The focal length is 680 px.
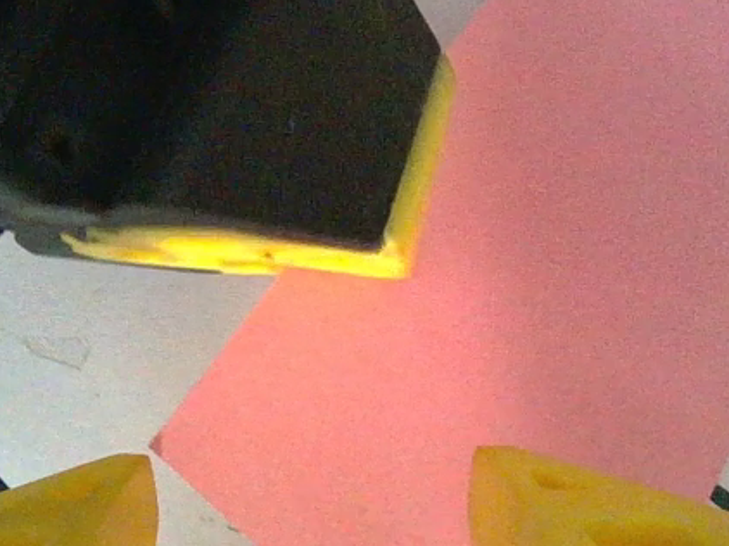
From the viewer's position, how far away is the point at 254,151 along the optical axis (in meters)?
0.080

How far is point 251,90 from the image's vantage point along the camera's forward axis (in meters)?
0.080

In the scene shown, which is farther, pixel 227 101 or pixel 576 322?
pixel 576 322

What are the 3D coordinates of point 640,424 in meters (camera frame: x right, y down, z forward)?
(0.060, 0.033, 0.157)

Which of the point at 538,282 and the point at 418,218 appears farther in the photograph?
the point at 538,282

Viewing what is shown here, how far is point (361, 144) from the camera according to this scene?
0.093m

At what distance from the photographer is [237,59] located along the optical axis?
79mm

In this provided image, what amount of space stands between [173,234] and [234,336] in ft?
0.257

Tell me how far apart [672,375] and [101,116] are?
13.8cm

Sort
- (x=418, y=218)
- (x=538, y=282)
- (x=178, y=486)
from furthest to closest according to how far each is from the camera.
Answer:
(x=538, y=282) > (x=178, y=486) > (x=418, y=218)

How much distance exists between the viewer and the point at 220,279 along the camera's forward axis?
0.160 meters

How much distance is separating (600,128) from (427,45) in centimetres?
9.3

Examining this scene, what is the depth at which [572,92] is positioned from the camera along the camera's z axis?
18.5cm

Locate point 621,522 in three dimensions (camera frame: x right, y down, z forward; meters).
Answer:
(0.026, 0.026, 0.074)

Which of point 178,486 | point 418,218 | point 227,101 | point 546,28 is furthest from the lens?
point 546,28

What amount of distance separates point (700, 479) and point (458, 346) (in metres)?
0.057

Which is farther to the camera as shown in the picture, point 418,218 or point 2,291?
point 2,291

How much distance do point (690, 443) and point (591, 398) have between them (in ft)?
0.072

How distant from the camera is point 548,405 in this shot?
0.157m

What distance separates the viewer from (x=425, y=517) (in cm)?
14.7

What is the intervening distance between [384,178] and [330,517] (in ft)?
0.267

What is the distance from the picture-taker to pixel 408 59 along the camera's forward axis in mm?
101

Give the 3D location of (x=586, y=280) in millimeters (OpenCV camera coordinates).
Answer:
(52, 2, 168)
